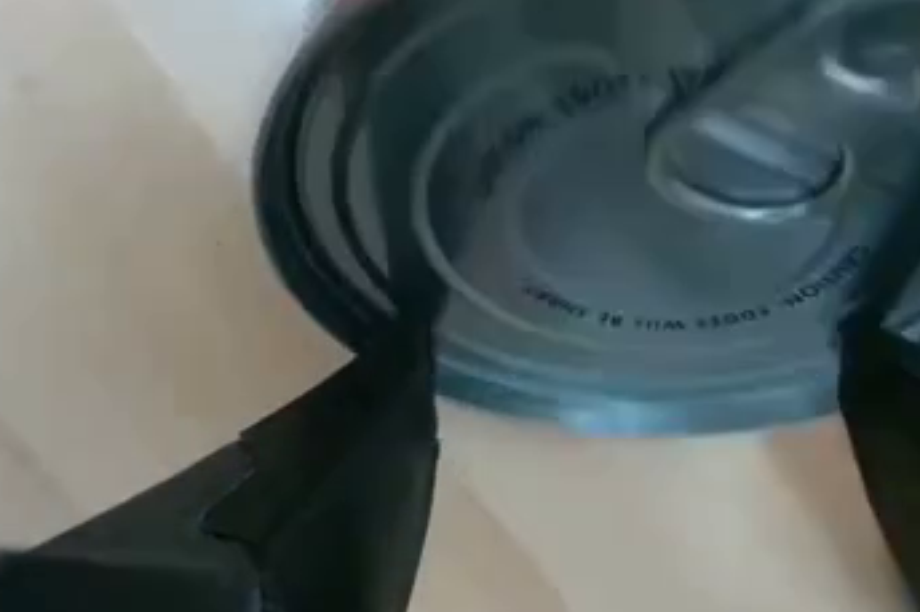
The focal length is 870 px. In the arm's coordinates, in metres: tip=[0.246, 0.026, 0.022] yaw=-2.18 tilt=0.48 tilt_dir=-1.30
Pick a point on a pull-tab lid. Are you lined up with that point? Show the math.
Pull-tab lid: at (603, 137)
Going straight down, the gripper lands at: (648, 365)
Gap right in the image: about -0.014 m
Gap up in the image: about 0.027 m
Image right, in the arm's axes = (cos(yaw), sin(yaw)) = (cos(-2.18), sin(-2.18)) = (-0.572, -0.820)
Image up, in the arm's axes = (-sin(yaw), cos(yaw)) = (0.820, -0.572)
Move = gap right * image right + gap up * image up = -0.014 * (-0.572, -0.820) + 0.027 * (0.820, -0.572) = (0.030, -0.004) m
New position = tip + move = (0.246, 0.026) + (0.030, -0.004) = (0.276, 0.022) m
Distance to move = sqrt(0.030^2 + (-0.004)^2) = 0.030 m
Lined up (within 0.02 m)? 0.030 >= 0.02, so no
